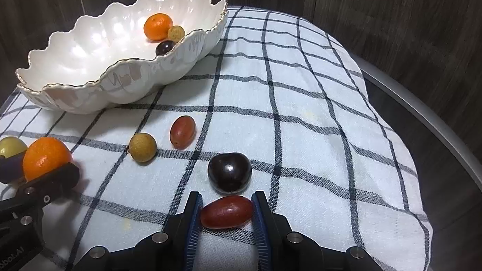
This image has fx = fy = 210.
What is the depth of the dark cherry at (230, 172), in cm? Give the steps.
True size ~ 2.8 cm
Endpoints: (207, 175), (251, 171)
Size in pixels = sqrt((251 - 207)**2 + (175 - 171)**2) = 44 px
Depth = focal length * true size / size in pixels = 210 * 2.8 / 44 = 13.4 cm
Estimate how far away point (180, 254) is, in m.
0.070
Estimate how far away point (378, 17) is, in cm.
28.0
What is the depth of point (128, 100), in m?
0.173
